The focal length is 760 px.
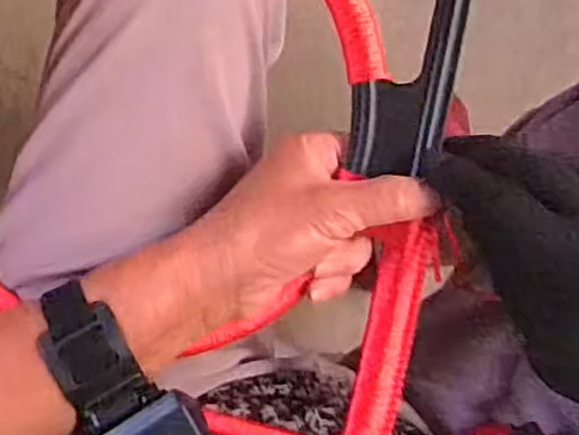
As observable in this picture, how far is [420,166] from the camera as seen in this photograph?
0.387 m

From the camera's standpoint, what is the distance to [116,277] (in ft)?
1.141

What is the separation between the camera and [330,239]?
1.193 feet

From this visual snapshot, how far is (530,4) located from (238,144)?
1.968 ft

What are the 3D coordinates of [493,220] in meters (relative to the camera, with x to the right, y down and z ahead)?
(0.091, 0.000, 0.372)

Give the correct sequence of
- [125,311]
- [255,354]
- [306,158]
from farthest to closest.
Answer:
[255,354], [306,158], [125,311]

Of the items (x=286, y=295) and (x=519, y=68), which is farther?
(x=519, y=68)

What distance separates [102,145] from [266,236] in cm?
10.6

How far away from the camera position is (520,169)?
355 mm

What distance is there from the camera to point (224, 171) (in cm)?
41.7

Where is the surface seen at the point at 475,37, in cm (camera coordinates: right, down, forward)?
(21.5, -21.5, 93.2)

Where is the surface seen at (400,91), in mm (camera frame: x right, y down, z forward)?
(53, -64, 389)

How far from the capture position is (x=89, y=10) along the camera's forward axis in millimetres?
384

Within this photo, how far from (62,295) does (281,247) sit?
0.107m

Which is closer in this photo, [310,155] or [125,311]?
[125,311]

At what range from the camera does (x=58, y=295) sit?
35.8 cm

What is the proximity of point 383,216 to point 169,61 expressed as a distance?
133 millimetres

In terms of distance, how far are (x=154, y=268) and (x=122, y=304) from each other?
0.87 inches

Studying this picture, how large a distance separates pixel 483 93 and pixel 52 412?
710mm

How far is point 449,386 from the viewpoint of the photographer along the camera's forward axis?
1.578ft

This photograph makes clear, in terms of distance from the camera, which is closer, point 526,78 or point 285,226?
point 285,226

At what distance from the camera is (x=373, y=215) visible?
36.2 cm

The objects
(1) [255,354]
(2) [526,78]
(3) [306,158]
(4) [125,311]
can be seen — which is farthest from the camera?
(2) [526,78]
